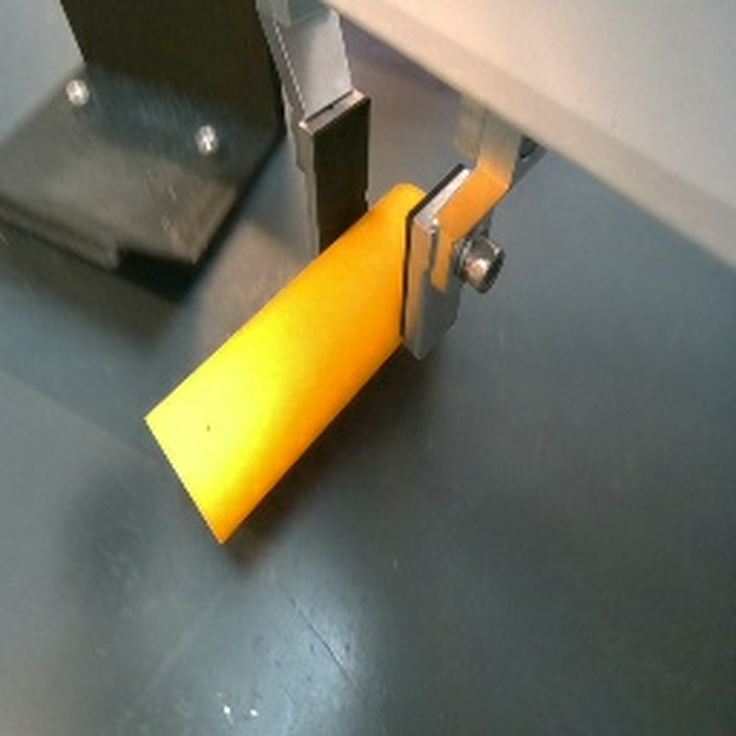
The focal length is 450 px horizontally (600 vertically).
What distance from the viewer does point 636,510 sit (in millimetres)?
138

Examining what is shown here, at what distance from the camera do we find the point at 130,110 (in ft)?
0.71

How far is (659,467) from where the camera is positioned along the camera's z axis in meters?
0.14

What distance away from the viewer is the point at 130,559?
0.13 m

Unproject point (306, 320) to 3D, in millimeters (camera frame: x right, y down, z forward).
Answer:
(-17, -11, 139)

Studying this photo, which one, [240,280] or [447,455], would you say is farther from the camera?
[240,280]

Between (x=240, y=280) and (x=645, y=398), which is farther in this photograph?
(x=240, y=280)

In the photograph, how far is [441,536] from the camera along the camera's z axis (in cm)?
13.6

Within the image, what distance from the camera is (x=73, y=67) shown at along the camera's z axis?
0.25 m

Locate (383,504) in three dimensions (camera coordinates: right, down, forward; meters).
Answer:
(0.008, 0.032, 0.140)

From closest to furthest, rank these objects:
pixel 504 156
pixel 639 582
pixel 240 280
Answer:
pixel 504 156, pixel 639 582, pixel 240 280

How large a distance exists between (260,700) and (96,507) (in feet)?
0.23

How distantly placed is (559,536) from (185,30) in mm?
214

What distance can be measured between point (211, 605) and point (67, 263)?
0.13 metres

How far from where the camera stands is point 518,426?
15.1 cm

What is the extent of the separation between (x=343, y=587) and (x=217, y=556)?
0.04m

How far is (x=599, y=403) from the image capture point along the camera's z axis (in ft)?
0.51

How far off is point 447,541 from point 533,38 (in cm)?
10.4

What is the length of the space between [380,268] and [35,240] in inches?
6.03

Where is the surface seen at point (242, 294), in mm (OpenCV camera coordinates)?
(-46, -22, 177)

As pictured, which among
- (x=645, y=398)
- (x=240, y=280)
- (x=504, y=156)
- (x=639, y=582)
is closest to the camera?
(x=504, y=156)

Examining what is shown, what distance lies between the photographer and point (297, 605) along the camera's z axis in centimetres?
12.8

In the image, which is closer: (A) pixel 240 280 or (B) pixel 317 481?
(B) pixel 317 481
